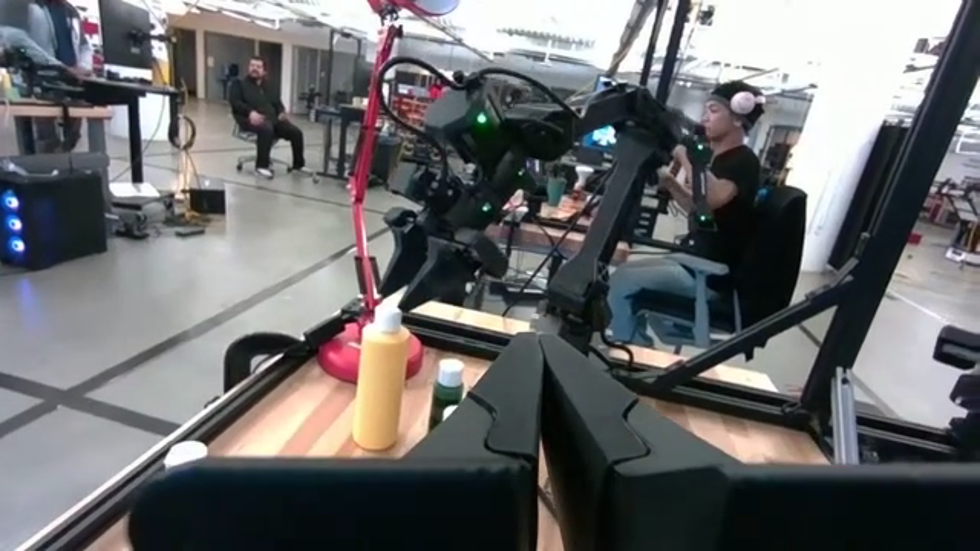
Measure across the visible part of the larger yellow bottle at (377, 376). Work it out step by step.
True size ~ 4.9 cm
Edges: (359, 374), (404, 379)
Size in the image = sqrt((404 - 359)**2 + (379 - 374)**2) = 45 px
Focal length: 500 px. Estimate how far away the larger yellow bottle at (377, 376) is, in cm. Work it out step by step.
Distance = focal length * true size / size in the image = 500 * 4.9 / 45 = 54.4 cm
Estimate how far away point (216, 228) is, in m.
4.368
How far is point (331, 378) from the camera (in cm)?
68.2
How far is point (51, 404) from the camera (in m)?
1.983
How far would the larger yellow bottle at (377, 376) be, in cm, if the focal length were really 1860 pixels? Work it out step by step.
Distance = focal length * true size / size in the image = 1860 * 4.9 / 45 = 202.5 cm
